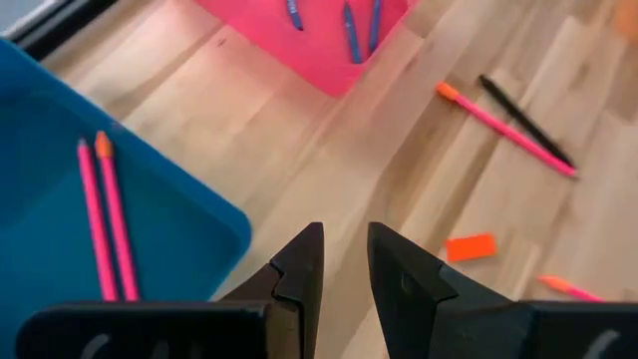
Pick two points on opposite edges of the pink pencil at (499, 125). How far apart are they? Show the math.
Actual span ≈ 18.3 cm
Edge pixels: (437, 85), (575, 174)
Apparent span = sqrt((575 - 437)^2 + (174 - 85)^2) = 164 px
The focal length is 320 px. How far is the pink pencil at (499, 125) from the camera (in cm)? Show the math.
Distance = focal length * actual span / apparent span = 320 * 18.3 / 164 = 35.7 cm
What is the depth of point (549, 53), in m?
0.398
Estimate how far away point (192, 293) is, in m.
0.265
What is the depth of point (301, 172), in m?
0.309
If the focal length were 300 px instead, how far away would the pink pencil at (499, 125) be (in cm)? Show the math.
Distance = focal length * actual span / apparent span = 300 * 18.3 / 164 = 33.5 cm
